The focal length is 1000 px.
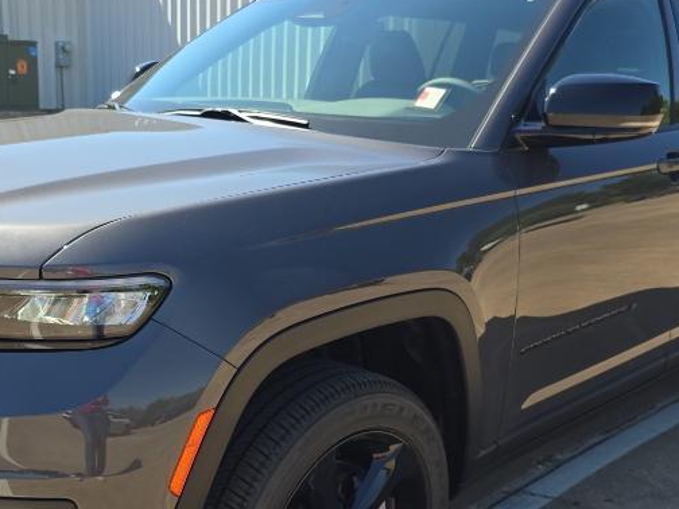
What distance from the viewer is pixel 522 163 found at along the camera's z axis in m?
2.74

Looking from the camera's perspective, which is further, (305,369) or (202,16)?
(202,16)

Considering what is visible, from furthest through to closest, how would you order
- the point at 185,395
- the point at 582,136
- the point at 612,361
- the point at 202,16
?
the point at 202,16 > the point at 612,361 > the point at 582,136 > the point at 185,395

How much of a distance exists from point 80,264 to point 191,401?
33 centimetres

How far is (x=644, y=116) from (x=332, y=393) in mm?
1246

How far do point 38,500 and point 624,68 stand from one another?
7.92 ft

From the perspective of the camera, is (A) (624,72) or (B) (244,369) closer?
(B) (244,369)

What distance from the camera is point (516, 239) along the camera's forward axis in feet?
8.78

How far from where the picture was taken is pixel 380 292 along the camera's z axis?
226 centimetres

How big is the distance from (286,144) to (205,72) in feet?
3.46

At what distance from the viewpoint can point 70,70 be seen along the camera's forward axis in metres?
17.6

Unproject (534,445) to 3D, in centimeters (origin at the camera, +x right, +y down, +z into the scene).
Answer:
(59, 58, 304)

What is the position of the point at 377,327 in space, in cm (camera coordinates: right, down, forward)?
(9, 17, 235)

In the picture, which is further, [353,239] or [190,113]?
[190,113]

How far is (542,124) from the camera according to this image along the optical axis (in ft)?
9.23

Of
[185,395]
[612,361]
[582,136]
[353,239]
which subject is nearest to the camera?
[185,395]

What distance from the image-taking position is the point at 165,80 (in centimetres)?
365

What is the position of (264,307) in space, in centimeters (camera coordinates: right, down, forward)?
(-15, 11, 198)

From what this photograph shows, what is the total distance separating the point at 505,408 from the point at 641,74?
1345 millimetres

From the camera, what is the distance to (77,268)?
179 cm

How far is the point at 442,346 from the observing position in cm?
256

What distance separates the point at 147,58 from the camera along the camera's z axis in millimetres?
16187

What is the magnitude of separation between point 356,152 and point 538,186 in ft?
1.72
